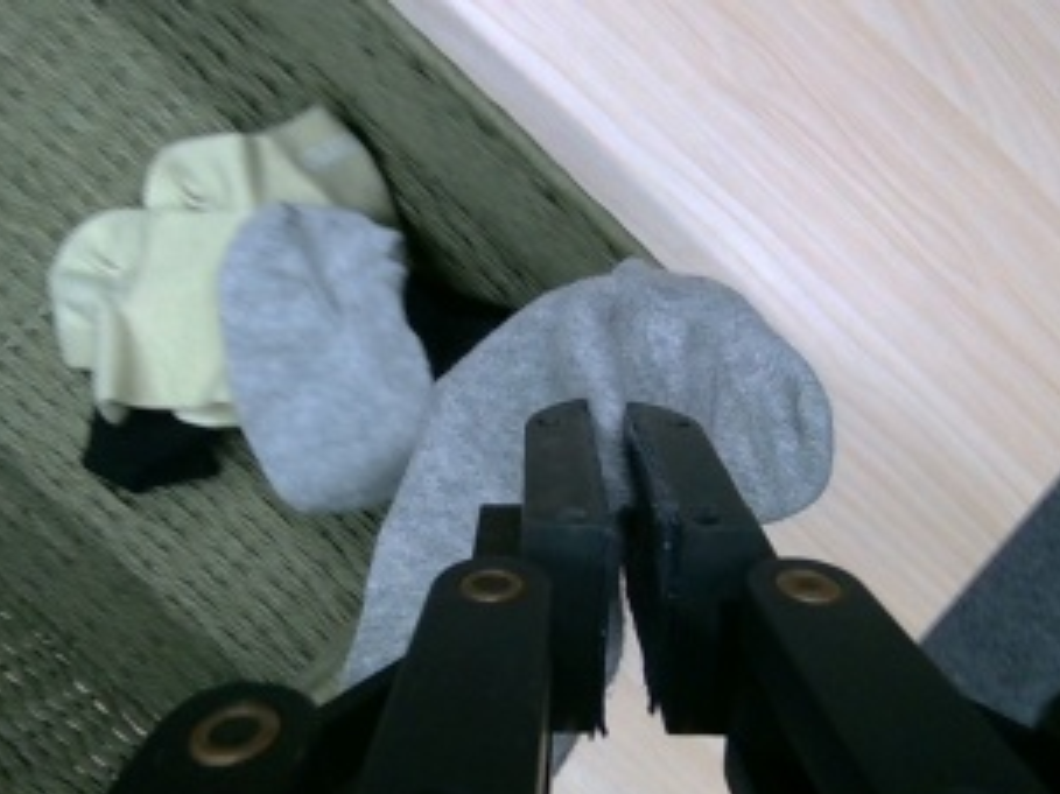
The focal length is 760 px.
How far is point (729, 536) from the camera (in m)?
0.078
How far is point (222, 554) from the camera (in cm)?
32.3
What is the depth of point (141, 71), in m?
0.320
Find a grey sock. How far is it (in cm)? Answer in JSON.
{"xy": [327, 365], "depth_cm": 27.1}
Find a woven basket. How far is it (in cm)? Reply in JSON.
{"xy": [29, 603], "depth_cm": 31.9}
